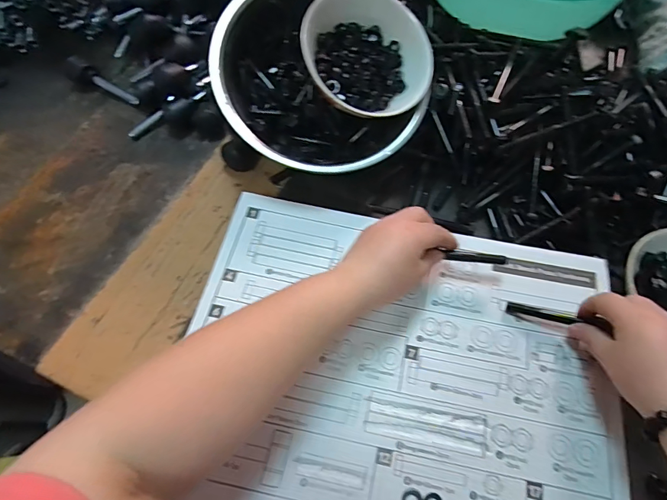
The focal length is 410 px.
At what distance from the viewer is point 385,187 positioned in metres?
0.48

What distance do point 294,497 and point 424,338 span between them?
16.6cm

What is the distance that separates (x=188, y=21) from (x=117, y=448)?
0.52m

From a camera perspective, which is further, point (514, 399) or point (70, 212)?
point (70, 212)

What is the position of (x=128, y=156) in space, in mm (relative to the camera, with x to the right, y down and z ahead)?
(-251, -115, 523)

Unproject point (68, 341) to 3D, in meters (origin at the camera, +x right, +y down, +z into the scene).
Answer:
(-0.250, 0.087, 0.409)

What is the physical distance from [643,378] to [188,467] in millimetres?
309

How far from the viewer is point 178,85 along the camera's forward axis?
1.713 feet

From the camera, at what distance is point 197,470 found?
0.25 meters

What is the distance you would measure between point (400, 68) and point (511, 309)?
279 millimetres

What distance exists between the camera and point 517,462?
1.062 ft

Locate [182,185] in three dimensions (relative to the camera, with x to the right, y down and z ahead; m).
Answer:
(-0.176, -0.076, 0.496)

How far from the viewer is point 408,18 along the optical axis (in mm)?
423

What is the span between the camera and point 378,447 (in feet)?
1.09

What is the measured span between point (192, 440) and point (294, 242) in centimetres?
21.5

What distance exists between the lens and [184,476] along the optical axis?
0.24 meters

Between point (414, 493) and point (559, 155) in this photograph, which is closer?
point (414, 493)

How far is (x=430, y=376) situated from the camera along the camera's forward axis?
0.36 metres

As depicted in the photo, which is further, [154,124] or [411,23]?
[154,124]

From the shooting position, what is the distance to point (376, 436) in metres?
0.34

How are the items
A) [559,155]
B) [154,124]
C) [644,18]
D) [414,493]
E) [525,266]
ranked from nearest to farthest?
[414,493], [525,266], [559,155], [154,124], [644,18]

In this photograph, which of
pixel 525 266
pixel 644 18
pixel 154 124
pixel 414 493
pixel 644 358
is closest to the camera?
pixel 644 358

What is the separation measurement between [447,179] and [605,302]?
0.732 ft
